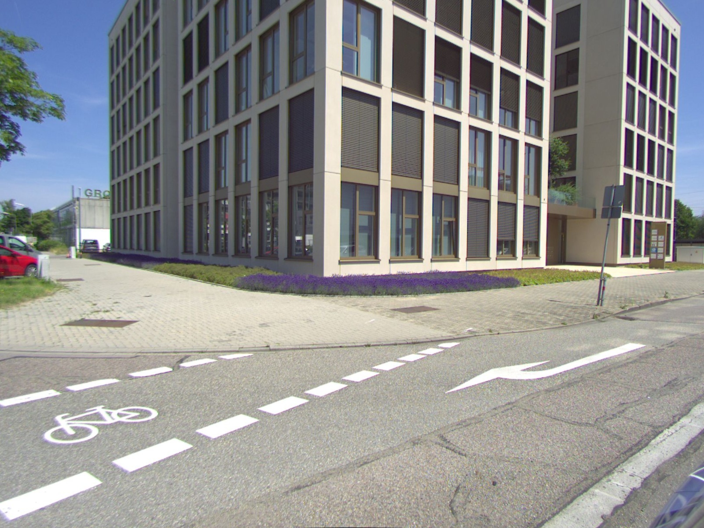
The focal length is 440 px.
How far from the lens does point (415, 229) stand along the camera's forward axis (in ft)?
66.7

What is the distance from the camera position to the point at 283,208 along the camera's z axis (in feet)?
61.3

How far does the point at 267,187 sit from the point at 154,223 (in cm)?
1896

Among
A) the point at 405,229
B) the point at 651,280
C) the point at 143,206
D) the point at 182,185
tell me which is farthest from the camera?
the point at 143,206

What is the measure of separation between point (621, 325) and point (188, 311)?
32.4 ft

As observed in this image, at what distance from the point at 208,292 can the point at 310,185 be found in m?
6.76

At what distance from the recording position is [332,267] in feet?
54.8

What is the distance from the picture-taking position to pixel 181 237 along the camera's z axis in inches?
1145

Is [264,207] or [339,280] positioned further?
[264,207]

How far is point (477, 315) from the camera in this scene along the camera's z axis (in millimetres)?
10576

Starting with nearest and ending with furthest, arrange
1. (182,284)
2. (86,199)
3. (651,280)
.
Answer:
(182,284) < (651,280) < (86,199)

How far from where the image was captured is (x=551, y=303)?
12.9 m

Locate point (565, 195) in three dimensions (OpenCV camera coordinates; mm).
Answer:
(16679, -5163, 34059)

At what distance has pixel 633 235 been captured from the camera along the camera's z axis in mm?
36352

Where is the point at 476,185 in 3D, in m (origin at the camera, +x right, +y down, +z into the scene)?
(6.52, -3.97, 22.75)

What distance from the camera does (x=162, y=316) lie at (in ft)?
31.0

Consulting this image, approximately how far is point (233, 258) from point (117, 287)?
8.42 metres

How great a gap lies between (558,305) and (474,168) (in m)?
11.9

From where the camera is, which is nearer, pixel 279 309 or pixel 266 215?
pixel 279 309

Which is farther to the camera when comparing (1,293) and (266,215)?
(266,215)

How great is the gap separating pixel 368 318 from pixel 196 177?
20767mm

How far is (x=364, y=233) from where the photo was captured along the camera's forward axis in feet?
60.4

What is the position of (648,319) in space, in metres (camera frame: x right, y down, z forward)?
(7.30, 1.31, 10.75)
